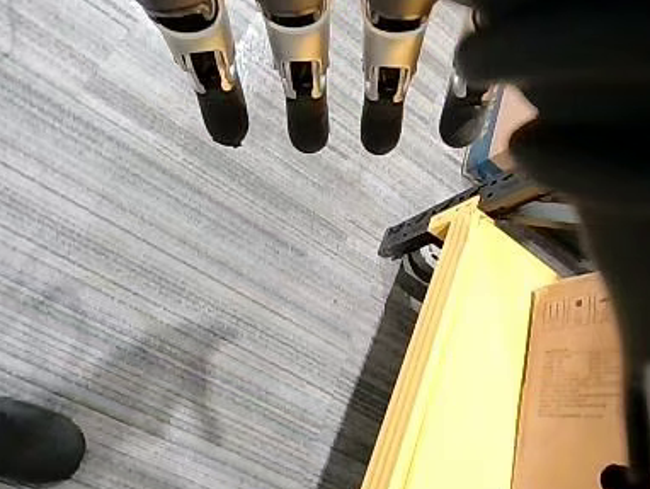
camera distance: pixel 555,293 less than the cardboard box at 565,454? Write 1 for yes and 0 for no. 0
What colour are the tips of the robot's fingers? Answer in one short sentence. The fingertips are black.
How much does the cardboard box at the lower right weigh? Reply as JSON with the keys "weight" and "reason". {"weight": null, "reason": "The weight of the box can't be told from the photo."}
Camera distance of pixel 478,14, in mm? 60 millimeters
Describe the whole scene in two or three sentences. The view looks down at a grey, streaky floor, with the metallic fingers of a robot hand reaching in from the top. On the right is a yellow piece of equipment with a wheel near its corner and a brown cardboard box on it. A dark rounded shape shows at the lower left, and a large black blurry part covers the upper right.
